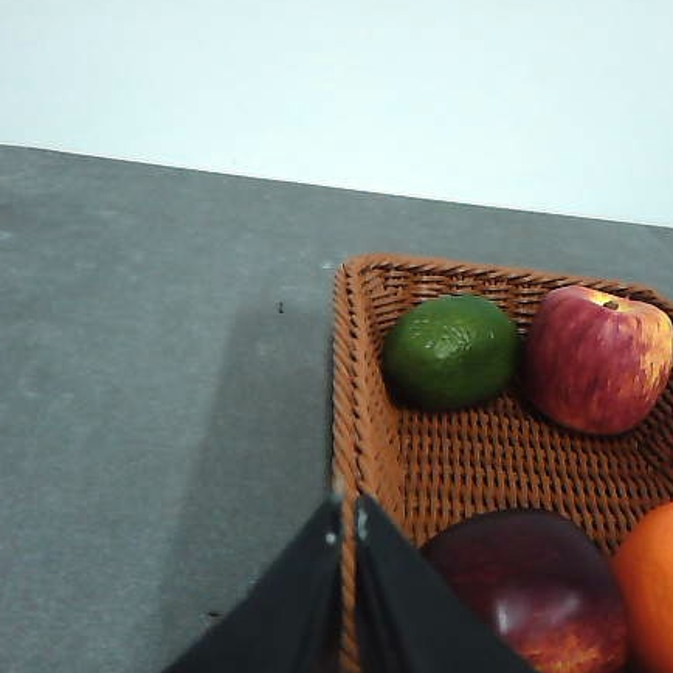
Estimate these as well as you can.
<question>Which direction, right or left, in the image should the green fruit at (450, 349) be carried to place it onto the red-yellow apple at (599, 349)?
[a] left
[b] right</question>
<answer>[b]</answer>
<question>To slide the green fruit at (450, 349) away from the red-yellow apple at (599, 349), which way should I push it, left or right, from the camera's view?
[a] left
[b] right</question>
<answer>[a]</answer>
